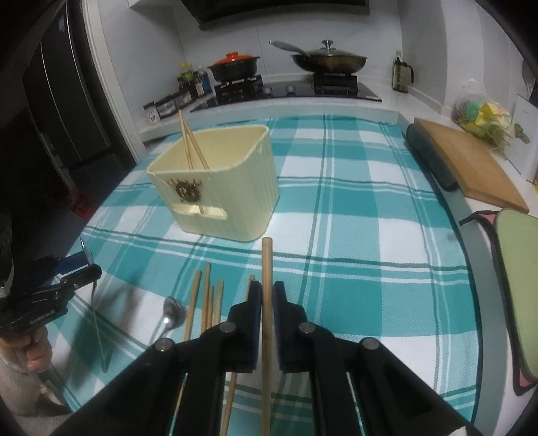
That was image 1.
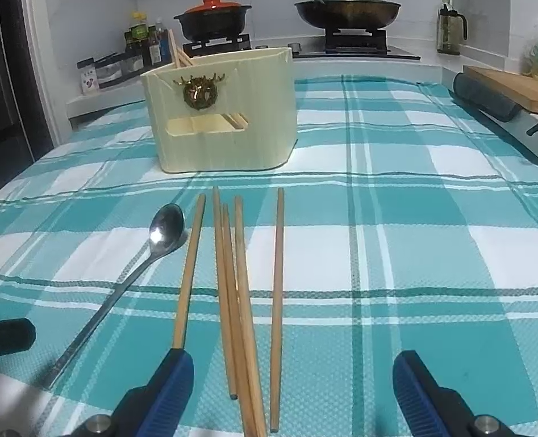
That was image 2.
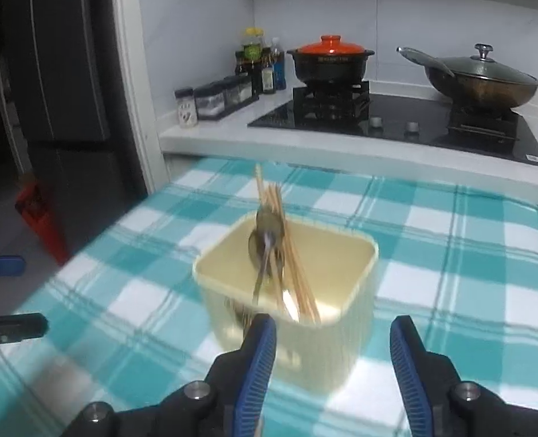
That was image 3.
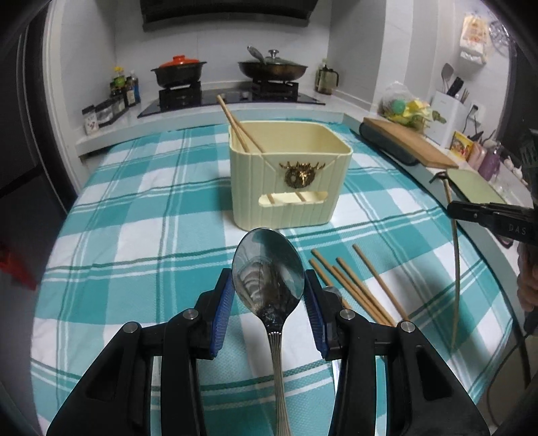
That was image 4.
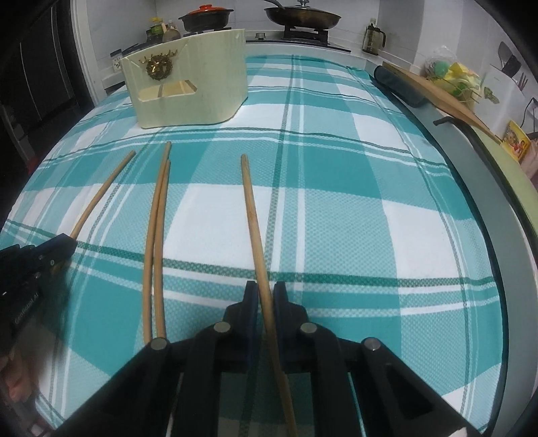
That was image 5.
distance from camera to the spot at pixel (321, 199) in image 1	0.326 m
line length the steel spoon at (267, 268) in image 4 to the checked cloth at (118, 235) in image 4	0.297 m
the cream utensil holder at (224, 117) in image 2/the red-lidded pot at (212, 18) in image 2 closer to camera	the cream utensil holder
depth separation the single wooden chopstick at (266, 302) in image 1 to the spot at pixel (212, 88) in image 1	0.891 m
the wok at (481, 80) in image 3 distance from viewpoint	0.633 m
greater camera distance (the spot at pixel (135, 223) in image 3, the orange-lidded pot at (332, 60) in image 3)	the orange-lidded pot at (332, 60) in image 3
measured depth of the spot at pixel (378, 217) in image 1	0.282 m
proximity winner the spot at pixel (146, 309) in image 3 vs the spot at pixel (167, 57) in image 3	the spot at pixel (146, 309) in image 3
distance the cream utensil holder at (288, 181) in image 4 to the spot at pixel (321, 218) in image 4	0.095 m
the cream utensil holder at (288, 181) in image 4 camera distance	0.247 m
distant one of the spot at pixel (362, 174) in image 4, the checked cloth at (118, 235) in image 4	the spot at pixel (362, 174) in image 4
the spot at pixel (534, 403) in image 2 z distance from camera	0.119 m
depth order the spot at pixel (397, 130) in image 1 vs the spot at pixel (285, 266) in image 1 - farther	the spot at pixel (397, 130) in image 1
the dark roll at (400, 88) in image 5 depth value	0.287 m
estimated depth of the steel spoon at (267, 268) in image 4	0.105 m
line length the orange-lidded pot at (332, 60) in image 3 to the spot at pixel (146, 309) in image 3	0.746 m
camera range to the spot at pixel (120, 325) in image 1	0.230 m
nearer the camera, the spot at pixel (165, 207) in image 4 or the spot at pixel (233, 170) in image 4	the spot at pixel (233, 170) in image 4
